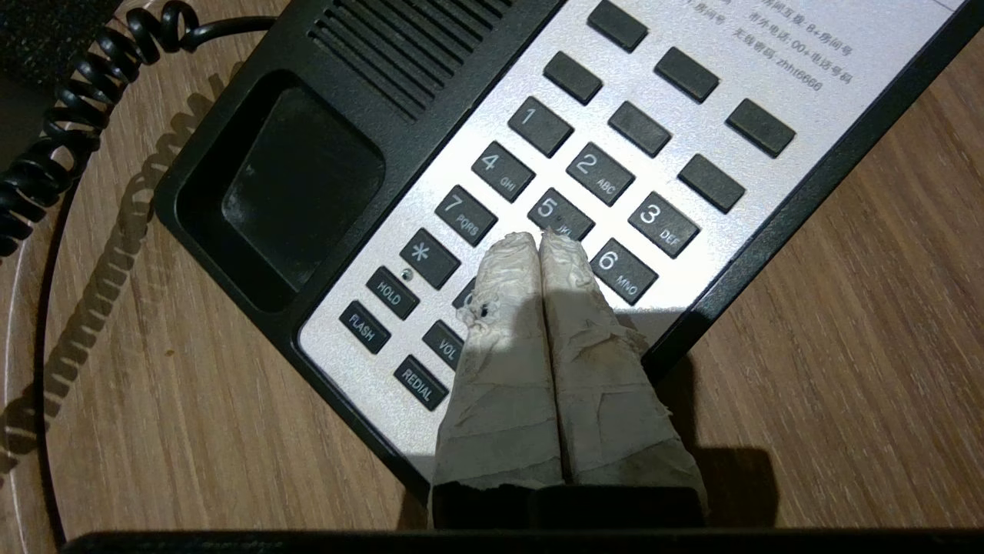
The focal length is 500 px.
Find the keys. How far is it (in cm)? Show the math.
Pixel: (565, 211)
Endpoints: (538, 201), (582, 237)
Span in the image = √((582 - 538)² + (237 - 201)²) = 57 px
Real span ≈ 1.4 cm
Distance from the camera = focal length · real span / span in the image = 500 · 1.4 / 57 = 12.3 cm
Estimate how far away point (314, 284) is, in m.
0.142
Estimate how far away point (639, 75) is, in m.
0.124
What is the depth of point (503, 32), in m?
0.132
